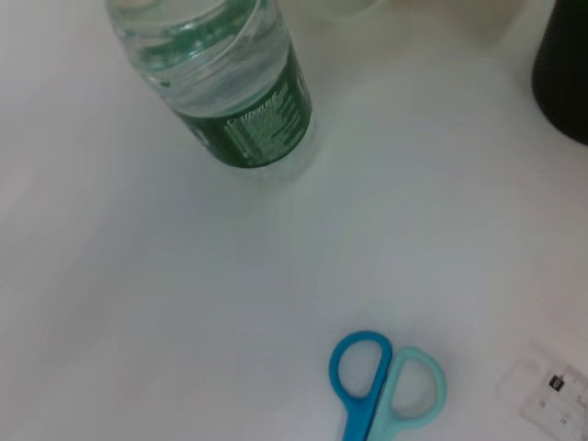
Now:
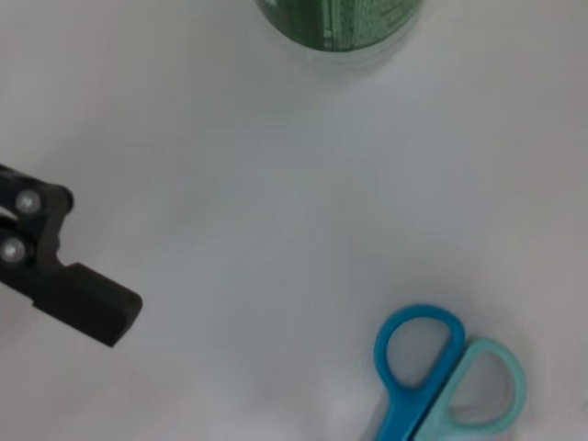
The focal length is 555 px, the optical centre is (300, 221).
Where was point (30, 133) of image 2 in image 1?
[72, 265]
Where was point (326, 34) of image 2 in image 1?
[245, 155]
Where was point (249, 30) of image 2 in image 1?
[211, 169]
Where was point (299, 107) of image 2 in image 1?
[251, 210]
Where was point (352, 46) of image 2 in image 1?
[266, 161]
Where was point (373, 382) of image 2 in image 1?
[333, 400]
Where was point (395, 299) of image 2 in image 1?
[339, 332]
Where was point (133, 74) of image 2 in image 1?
[138, 212]
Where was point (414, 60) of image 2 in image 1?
[323, 165]
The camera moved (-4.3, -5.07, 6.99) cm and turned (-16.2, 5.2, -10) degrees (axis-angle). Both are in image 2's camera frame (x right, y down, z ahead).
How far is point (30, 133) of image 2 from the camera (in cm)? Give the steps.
Same point in image 1: (72, 265)
Lens distortion: small
Corrected for the turn = (72, 265) rotated by (16.2, -5.2, 10) degrees = (13, 57)
Disparity in y = 57 − 133 = -76 px
Pixels from centre = 57 − 221 = -164 px
Depth = (focal length × move down − pixels from centre × move ahead) / disparity = (555 × (-5.07) − (-164) × 6.99) / (-76) = (-2813.85 − (-1146.36)) / (-76) = -1667.49 / (-76) = 21.9 cm
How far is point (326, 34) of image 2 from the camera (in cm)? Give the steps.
Same point in image 1: (245, 155)
Lens distortion: small
Corrected for the turn = (245, 155) rotated by (16.2, -5.2, 10) degrees = (215, -30)
Disparity in x = 215 − 326 = -111 px
Pixels from centre = 215 − 300 = -85 px
Depth = (focal length × move right − pixels from centre × move ahead) / disparity = (555 × (-4.3) − (-85) × 6.99) / (-111) = (-2386.5 − (-594.15)) / (-111) = -1792.35 / (-111) = 16.1 cm
